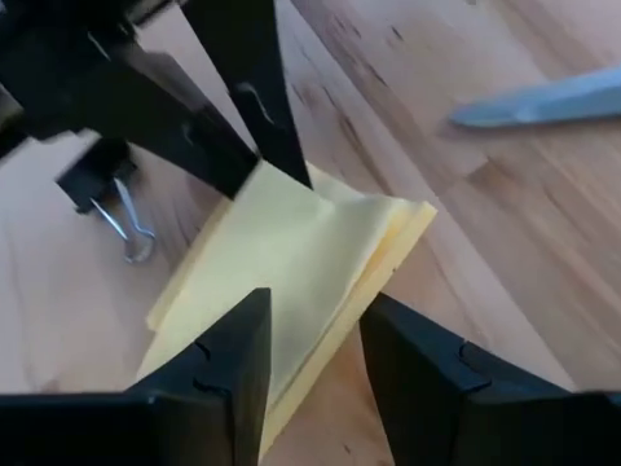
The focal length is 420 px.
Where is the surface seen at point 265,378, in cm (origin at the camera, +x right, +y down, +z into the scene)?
(-1.0, 3.2, 9.1)

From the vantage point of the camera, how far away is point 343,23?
0.513ft

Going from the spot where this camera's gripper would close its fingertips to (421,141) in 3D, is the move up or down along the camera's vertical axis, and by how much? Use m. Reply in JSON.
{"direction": "up", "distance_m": 0.047}

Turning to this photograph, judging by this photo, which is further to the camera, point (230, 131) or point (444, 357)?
point (230, 131)

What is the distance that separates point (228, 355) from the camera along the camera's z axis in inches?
2.67

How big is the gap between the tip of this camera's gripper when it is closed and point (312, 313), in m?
0.022

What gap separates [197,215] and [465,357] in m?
0.117

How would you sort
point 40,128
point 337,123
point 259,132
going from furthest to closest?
point 337,123, point 259,132, point 40,128

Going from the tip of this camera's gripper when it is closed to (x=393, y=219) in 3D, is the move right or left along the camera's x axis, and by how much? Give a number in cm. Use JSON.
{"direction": "right", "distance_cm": 2.2}

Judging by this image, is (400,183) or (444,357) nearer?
(444,357)

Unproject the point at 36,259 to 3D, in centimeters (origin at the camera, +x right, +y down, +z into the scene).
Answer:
(-12.9, 1.3, 18.9)

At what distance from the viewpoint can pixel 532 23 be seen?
130 millimetres

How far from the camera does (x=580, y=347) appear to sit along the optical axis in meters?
0.106

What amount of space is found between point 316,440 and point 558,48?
0.439ft

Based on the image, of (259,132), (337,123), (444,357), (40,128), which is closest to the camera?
(444,357)

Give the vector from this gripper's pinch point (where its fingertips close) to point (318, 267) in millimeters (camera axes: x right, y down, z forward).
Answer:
(0, -8, 24)

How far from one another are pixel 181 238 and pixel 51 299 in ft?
0.243

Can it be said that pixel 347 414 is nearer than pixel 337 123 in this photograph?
Yes

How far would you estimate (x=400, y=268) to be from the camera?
0.126 meters

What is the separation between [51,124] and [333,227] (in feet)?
0.272

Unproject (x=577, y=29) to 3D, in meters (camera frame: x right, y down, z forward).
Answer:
(0.076, -0.058, 0.125)

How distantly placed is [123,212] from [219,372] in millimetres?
134

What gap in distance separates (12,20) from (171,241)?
0.097 metres

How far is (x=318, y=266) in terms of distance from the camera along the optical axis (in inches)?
5.27

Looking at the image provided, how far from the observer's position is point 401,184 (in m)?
0.132

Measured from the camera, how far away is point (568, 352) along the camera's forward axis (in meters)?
0.106

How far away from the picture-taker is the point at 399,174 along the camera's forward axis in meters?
0.134
